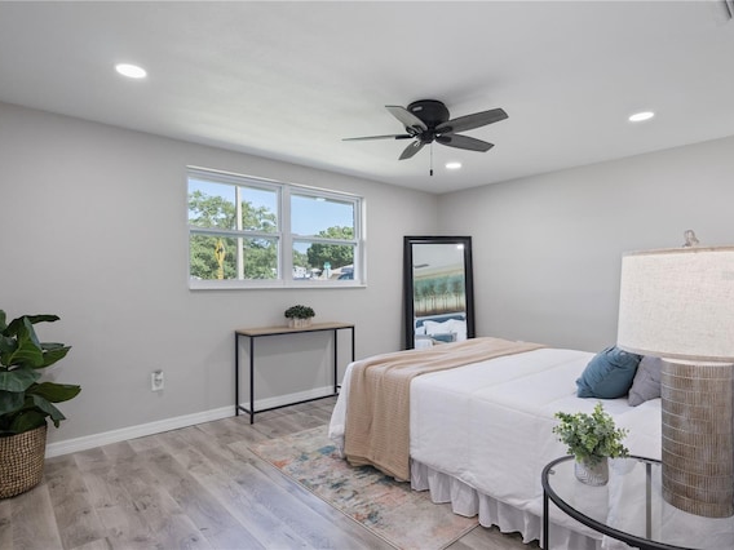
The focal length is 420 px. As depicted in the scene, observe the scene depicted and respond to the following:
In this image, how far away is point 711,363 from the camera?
43.4 inches

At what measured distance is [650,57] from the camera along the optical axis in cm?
241

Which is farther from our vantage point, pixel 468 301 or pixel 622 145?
pixel 468 301

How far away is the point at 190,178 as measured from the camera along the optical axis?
3849mm

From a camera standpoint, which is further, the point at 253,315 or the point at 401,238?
the point at 401,238

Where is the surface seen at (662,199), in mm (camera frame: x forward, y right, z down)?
(4111, 2811, -720)

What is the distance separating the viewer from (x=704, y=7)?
77.4 inches

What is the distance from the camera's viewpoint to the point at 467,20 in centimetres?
202

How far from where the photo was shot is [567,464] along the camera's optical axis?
5.38ft

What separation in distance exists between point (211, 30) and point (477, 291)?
4.48m

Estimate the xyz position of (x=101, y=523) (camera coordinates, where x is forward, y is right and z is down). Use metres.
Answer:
(2.17, -1.40, 1.31)

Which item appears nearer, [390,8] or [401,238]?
[390,8]

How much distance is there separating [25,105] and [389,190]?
3.70 meters

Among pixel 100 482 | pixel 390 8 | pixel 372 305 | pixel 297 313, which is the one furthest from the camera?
pixel 372 305

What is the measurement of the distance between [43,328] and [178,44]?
7.40 ft

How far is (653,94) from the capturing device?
2.89 m

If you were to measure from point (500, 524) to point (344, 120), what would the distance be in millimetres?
2809

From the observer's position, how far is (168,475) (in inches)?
107

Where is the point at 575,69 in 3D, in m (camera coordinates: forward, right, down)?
(2.53, 1.23, -1.22)

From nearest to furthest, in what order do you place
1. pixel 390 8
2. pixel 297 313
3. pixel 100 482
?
1. pixel 390 8
2. pixel 100 482
3. pixel 297 313

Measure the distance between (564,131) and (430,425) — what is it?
106 inches

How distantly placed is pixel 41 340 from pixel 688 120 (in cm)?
515

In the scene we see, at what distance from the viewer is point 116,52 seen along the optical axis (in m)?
2.23
